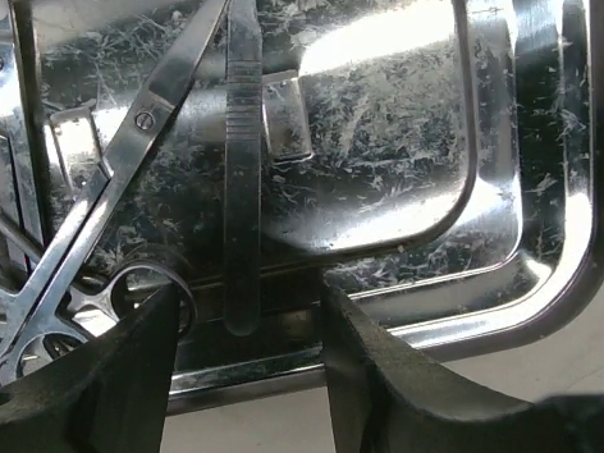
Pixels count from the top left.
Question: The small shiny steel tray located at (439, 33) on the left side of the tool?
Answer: no

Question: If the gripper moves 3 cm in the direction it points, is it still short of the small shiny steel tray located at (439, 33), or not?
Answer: yes

